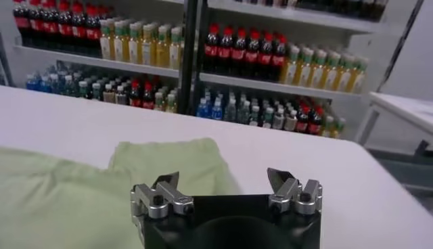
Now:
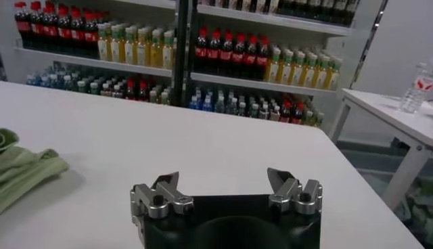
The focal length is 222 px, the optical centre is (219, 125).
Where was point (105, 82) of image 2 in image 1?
[108, 82]
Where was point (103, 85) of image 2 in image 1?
[106, 86]
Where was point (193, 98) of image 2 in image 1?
[202, 100]
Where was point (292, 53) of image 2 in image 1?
[312, 52]
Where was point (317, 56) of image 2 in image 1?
[340, 55]
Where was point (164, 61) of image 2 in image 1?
[170, 60]
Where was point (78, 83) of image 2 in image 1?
[80, 83]
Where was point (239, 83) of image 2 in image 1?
[252, 85]
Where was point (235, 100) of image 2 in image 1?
[247, 103]
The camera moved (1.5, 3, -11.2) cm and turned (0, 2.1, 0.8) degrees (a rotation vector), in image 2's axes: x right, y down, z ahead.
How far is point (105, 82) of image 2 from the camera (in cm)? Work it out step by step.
In image 1: (108, 82)
Lens distortion: small
With the camera's turn undone = (108, 82) rotated by (0, -2.1, -0.8) degrees = (97, 83)
Shift in x = 97 − 105 = -8 px, too small to triangulate
Depth by eye ≈ 140.6 cm
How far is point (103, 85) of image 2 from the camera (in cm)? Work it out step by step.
In image 1: (106, 86)
Lens distortion: small
With the camera's turn undone = (106, 86) rotated by (0, -2.1, -0.8) degrees = (95, 87)
Shift in x = 95 − 103 = -8 px, too small to triangulate
Depth by eye ≈ 132.7 cm
